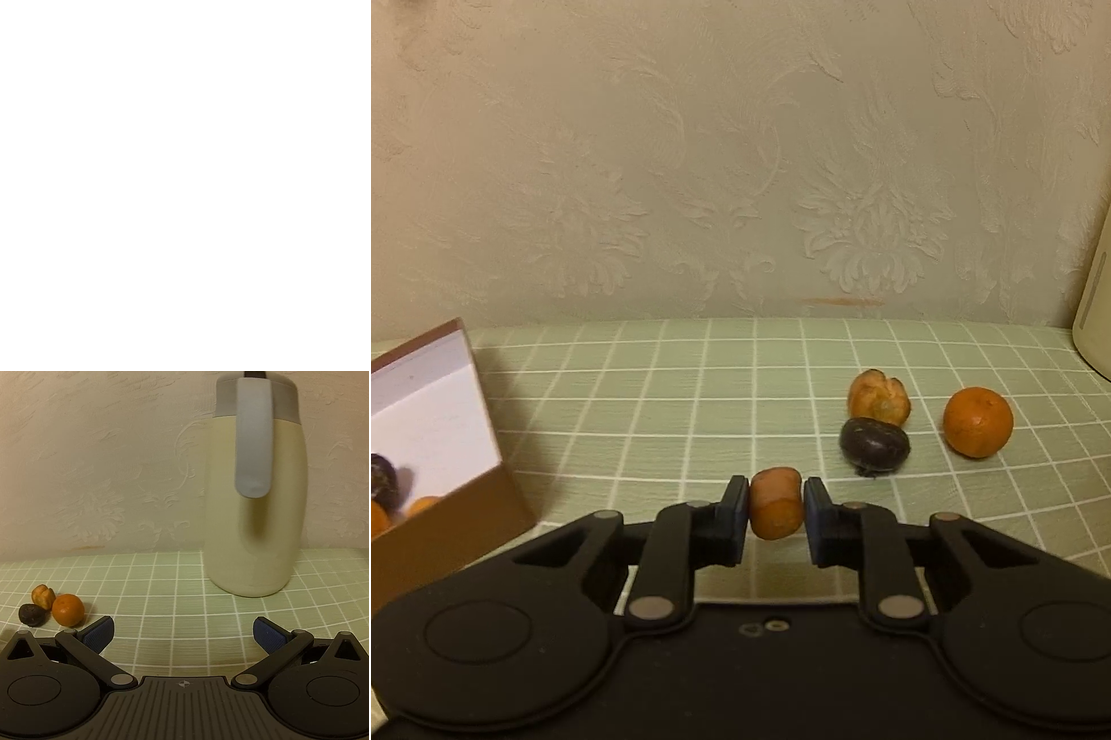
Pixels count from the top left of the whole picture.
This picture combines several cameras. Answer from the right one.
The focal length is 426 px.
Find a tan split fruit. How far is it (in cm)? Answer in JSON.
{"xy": [879, 397], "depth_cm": 23.5}
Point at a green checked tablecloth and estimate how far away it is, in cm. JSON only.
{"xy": [675, 410], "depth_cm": 26.7}
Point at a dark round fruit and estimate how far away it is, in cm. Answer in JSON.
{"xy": [874, 445], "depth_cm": 21.0}
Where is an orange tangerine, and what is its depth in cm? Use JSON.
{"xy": [977, 422], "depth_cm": 22.0}
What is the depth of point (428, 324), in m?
0.357
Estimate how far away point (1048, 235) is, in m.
0.344
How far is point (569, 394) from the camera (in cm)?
27.7
